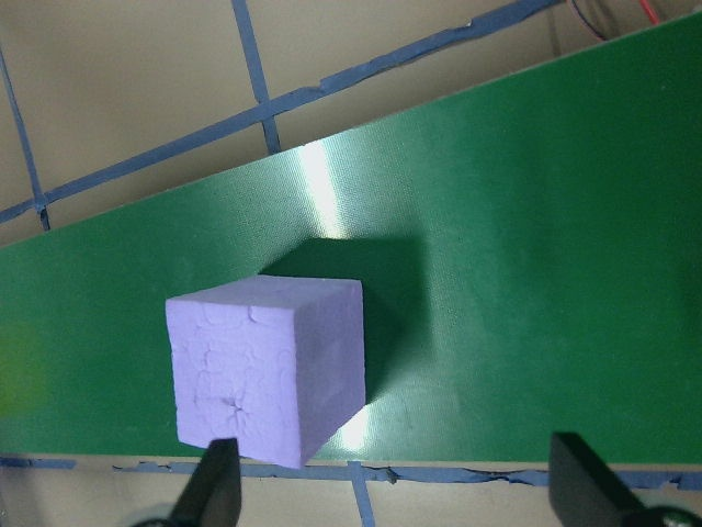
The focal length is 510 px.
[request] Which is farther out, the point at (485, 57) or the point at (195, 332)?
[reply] The point at (485, 57)
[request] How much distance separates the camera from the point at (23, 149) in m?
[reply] 0.427 m
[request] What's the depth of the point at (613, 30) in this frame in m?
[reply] 0.225 m
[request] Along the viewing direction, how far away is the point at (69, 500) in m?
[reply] 0.500 m
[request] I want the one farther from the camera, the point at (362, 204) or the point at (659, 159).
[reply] The point at (362, 204)
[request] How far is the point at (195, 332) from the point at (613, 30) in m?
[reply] 0.222 m
